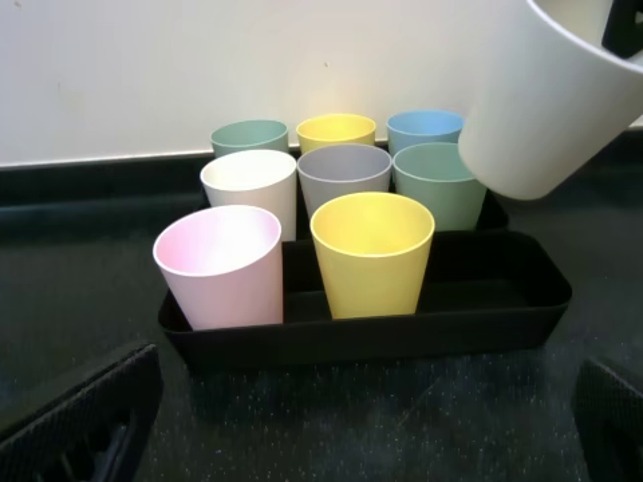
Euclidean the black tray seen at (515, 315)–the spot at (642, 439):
19.1 centimetres
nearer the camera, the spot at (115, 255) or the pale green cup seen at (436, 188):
The pale green cup seen at (436, 188)
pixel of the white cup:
(565, 101)
